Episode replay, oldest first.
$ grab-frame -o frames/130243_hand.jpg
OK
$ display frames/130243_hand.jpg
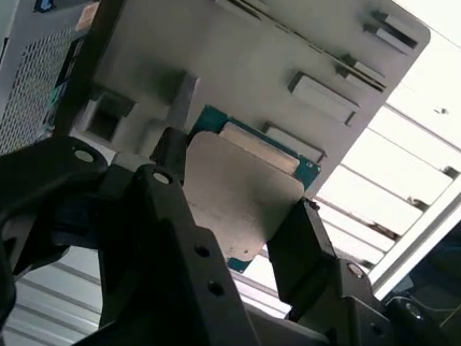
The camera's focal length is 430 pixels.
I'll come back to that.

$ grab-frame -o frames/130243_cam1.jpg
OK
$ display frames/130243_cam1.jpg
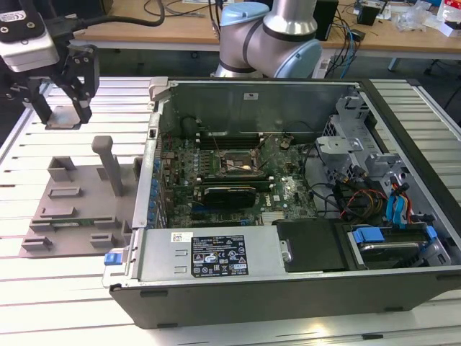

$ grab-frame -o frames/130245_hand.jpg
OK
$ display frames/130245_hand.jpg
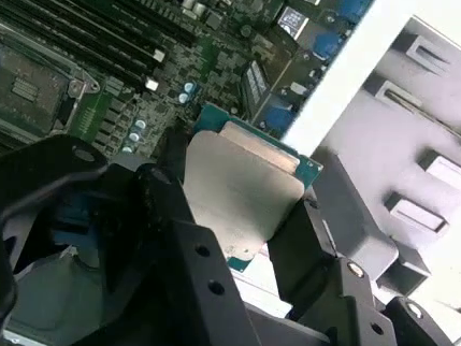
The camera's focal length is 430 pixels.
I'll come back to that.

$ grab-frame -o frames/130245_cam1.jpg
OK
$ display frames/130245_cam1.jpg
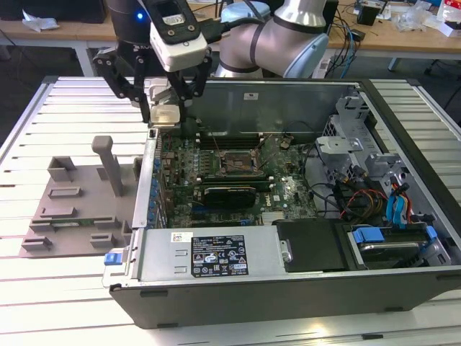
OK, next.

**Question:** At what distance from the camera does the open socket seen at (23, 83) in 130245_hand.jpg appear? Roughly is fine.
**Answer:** 33 centimetres

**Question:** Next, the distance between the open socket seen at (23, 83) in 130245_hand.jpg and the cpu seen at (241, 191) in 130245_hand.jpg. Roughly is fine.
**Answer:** 26 centimetres

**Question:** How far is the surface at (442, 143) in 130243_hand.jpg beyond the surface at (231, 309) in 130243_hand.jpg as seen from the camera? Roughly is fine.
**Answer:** 31 centimetres

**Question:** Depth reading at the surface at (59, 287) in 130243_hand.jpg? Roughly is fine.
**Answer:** 44 centimetres

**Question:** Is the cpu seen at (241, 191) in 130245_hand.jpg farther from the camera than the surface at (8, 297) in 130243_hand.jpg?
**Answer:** Yes

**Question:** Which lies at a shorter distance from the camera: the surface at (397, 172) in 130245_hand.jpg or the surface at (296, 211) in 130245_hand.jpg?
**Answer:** The surface at (296, 211) in 130245_hand.jpg

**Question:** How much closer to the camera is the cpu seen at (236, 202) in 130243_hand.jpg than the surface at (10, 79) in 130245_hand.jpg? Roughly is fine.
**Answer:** 18 centimetres

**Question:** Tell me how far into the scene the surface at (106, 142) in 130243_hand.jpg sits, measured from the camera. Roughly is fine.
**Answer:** 33 centimetres

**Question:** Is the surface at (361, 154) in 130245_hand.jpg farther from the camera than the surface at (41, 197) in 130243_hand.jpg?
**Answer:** Yes

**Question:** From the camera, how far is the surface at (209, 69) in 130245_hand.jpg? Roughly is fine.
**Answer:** 33 centimetres

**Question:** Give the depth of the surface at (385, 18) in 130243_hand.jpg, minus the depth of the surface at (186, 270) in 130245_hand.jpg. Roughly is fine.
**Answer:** 23 centimetres

